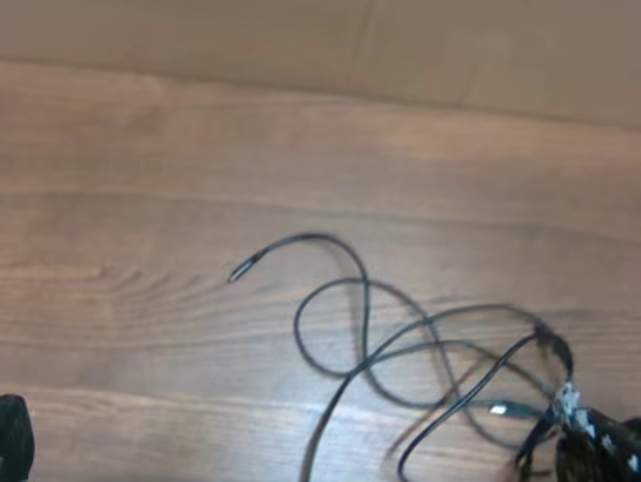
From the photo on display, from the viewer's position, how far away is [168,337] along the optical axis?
53.4 centimetres

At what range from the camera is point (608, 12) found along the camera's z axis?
22.04 inches

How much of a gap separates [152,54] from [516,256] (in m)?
0.486

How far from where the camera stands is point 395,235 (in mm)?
614

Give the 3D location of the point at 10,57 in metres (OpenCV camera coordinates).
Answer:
(-0.375, -0.222, 0.638)

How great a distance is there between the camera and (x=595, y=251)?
0.642m

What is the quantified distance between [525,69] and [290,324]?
1.316 feet

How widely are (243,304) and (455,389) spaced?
9.15 inches

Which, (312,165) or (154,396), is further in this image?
(312,165)

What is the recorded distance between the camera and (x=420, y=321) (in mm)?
578

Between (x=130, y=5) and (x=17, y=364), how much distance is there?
1.257 ft

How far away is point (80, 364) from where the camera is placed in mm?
512

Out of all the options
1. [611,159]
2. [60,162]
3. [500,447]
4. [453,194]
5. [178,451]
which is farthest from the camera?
[611,159]

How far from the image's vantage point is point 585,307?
611 mm

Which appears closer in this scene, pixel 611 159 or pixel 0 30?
pixel 0 30

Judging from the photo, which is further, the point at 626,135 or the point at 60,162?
the point at 626,135

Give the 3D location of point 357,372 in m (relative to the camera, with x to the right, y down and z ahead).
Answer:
(0.036, 0.132, 0.547)

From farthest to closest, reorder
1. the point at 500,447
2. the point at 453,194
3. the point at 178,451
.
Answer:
the point at 453,194, the point at 500,447, the point at 178,451

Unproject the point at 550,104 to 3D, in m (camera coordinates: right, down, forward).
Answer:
(0.290, -0.173, 0.690)

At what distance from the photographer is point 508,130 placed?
27.44 inches

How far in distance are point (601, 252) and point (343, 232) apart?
0.307 metres

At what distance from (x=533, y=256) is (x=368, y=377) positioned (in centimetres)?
24.4

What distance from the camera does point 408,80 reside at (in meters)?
0.662
